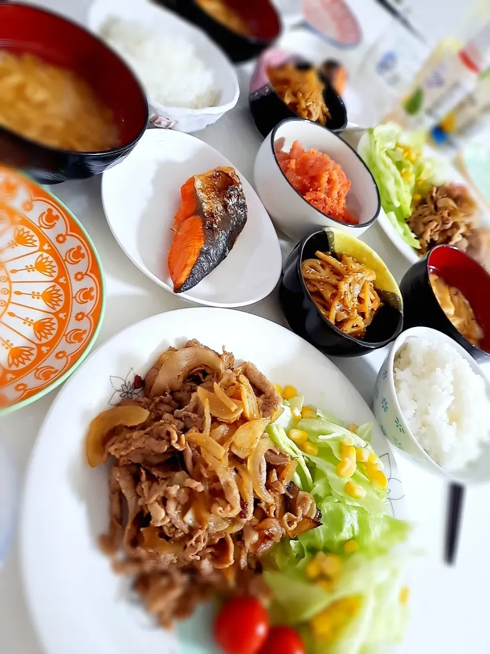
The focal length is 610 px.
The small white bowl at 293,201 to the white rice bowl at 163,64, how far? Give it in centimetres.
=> 14.1 centimetres
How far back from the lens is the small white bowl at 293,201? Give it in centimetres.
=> 49.4 centimetres
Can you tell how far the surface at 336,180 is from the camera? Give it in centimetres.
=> 52.8 centimetres
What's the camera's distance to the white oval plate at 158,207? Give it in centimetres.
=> 46.2 centimetres
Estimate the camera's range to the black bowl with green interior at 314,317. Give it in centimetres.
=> 45.8 centimetres
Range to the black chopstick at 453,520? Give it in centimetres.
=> 46.7 centimetres
